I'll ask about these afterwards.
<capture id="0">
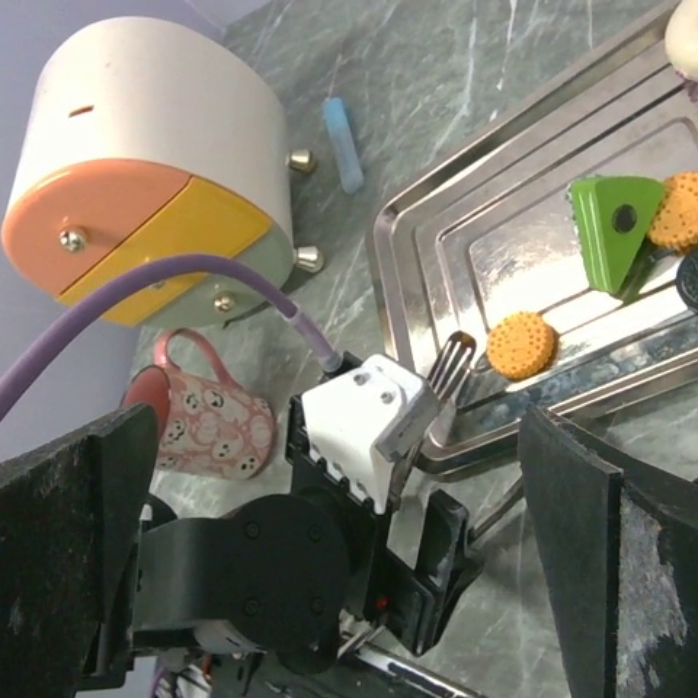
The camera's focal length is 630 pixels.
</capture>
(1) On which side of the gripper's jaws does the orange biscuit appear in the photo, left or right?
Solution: right
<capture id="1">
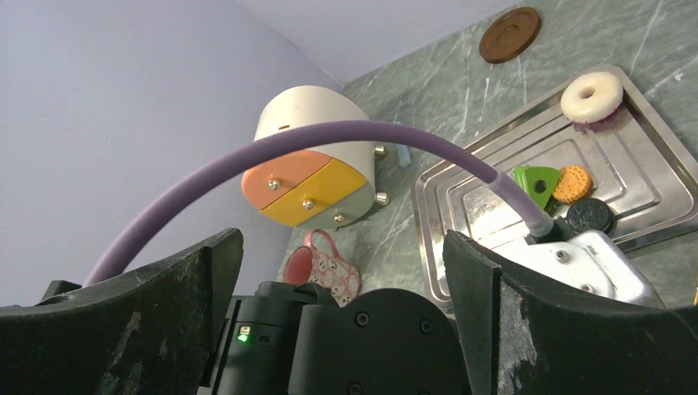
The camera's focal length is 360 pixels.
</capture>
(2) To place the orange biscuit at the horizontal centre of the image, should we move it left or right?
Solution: left
